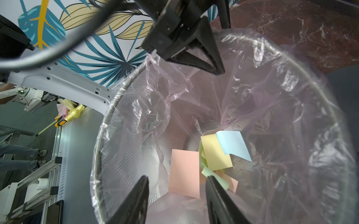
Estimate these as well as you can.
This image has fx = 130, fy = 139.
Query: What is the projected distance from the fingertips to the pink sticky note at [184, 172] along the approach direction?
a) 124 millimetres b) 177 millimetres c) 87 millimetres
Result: c)
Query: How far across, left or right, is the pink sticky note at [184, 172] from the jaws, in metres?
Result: Right by 0.013 metres.
